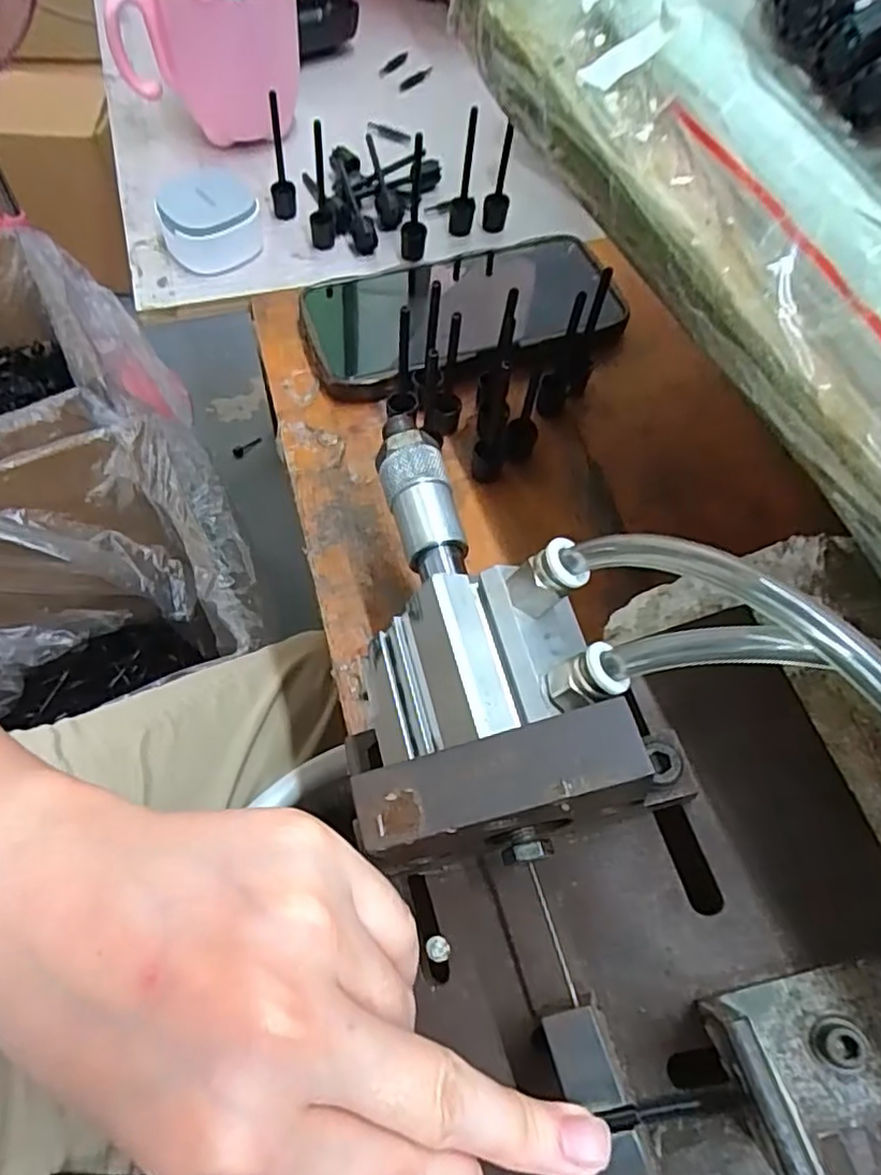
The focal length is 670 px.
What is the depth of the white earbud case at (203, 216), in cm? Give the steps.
Edge pixels: (159, 224), (262, 224)
Physical size ≈ 6.1 cm
Apparent size = 262 - 159 = 103 px
Distance = focal length × physical size / apparent size = 670 × 6.1 / 103 = 39.7 cm
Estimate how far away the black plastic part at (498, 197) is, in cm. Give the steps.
Edge pixels: (510, 122), (491, 234)
Physical size ≈ 6.6 cm
Apparent size = √((510 - 491)² + (234 - 122)²) = 114 px
Distance = focal length × physical size / apparent size = 670 × 6.6 / 114 = 38.8 cm
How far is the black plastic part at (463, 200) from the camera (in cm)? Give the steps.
Edge pixels: (477, 109), (456, 237)
Physical size ≈ 7.5 cm
Apparent size = √((477 - 456)² + (237 - 109)²) = 130 px
Distance = focal length × physical size / apparent size = 670 × 7.5 / 130 = 38.7 cm
